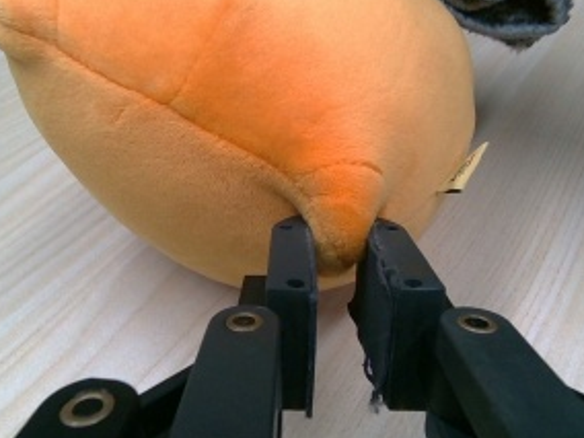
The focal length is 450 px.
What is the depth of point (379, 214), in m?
0.099
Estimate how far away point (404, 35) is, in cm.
11.3
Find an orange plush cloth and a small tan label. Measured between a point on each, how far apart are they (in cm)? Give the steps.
Orange plush cloth: pixel (239, 105), depth: about 8.9 cm
Small tan label: pixel (463, 169), depth: about 13.4 cm
Gap in the image plane: about 6.2 cm
Depth gap = 13.4 - 8.9 = 4.5 cm
Straight-line distance = sqrt(gap in the image plane^2 + depth gap^2) = sqrt(6.2^2 + 4.5^2) = 7.7 cm
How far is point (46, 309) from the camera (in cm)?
15.8
